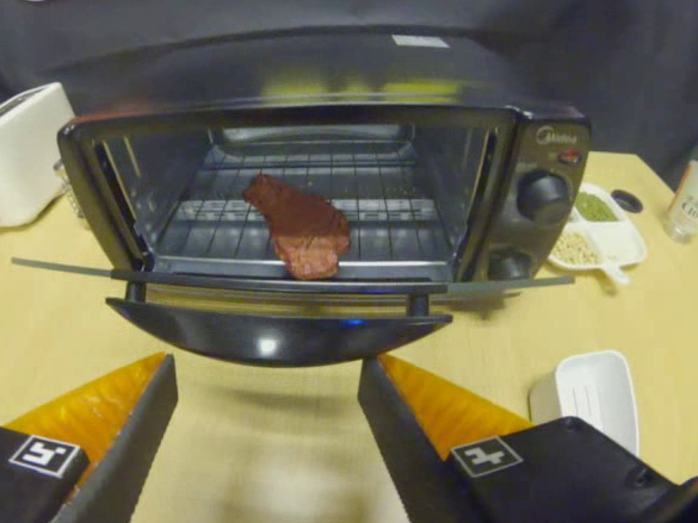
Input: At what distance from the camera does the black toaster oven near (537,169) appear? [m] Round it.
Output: Maybe 0.21 m.
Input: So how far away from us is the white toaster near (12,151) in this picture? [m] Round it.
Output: Its depth is about 0.32 m.
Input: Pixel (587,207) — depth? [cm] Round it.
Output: 42 cm or so.
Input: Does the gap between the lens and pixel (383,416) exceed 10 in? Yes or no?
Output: no
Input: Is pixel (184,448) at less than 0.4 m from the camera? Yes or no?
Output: yes
